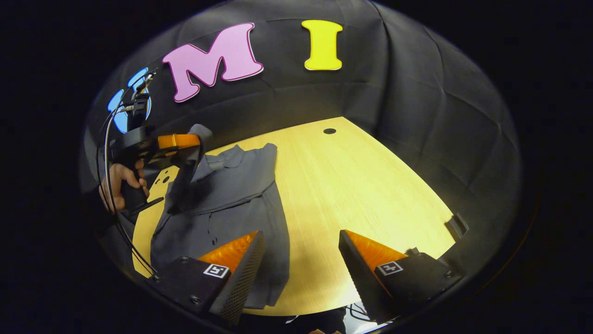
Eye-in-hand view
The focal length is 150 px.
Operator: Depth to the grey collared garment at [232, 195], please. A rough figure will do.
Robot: 37 cm
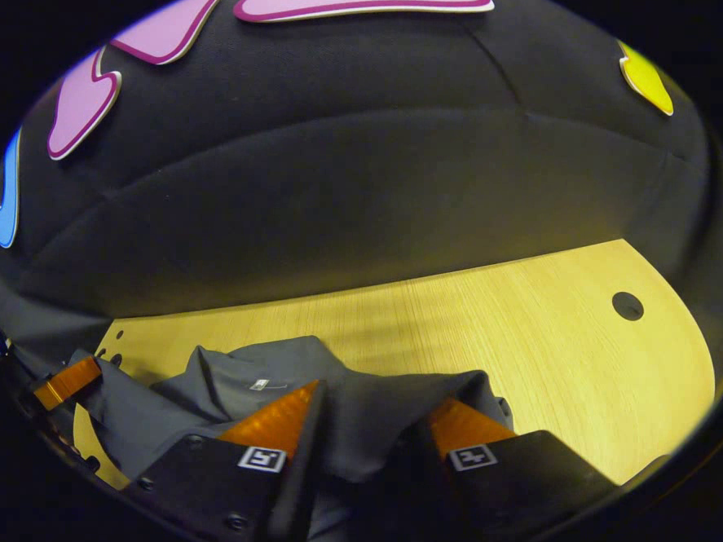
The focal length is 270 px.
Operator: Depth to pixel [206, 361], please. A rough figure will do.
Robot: 26 cm
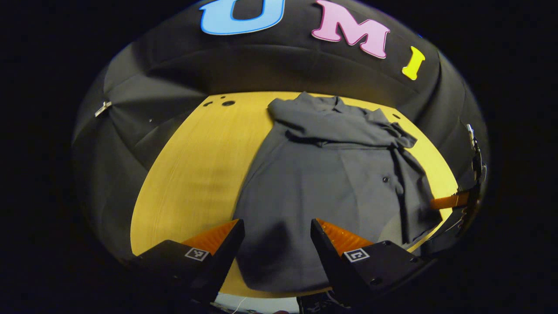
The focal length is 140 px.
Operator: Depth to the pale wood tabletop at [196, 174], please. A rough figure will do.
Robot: 26 cm
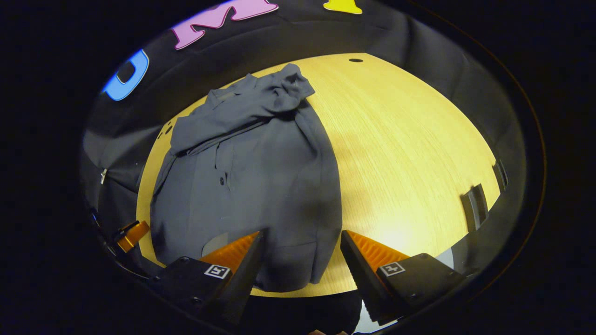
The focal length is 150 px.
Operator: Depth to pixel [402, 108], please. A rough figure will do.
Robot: 21 cm
